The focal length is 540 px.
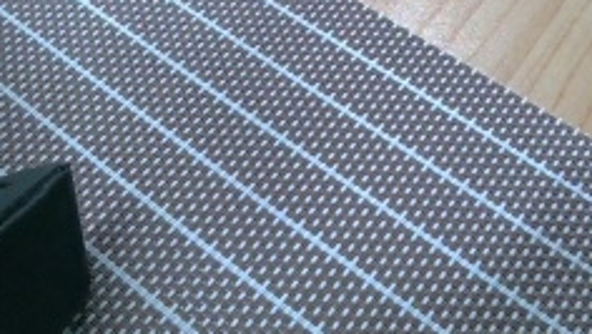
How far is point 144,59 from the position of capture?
0.376ft

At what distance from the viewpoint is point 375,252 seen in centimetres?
9.5

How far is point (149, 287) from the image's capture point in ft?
0.306

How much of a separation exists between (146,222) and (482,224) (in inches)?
2.40

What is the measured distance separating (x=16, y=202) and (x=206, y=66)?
0.172 feet

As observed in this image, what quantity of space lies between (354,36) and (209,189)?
46 mm

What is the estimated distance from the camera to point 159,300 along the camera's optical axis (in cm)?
9.2

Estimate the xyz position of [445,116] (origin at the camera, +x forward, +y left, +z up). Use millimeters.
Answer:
(108, -30, 10)

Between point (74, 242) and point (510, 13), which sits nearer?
point (74, 242)

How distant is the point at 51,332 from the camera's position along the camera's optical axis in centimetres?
7.5

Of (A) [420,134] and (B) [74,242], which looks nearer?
(B) [74,242]

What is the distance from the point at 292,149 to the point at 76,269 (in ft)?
0.143

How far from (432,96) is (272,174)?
0.119 feet

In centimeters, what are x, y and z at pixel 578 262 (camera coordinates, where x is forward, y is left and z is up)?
(9.4, -5.0, -1.7)

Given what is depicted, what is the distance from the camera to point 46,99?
111 mm

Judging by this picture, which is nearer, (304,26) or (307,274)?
(307,274)

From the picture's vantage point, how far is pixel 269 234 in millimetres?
97

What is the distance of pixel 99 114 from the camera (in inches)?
4.28

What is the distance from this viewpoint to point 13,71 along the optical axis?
11.4 cm

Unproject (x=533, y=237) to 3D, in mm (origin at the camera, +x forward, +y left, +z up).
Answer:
(96, -43, -13)
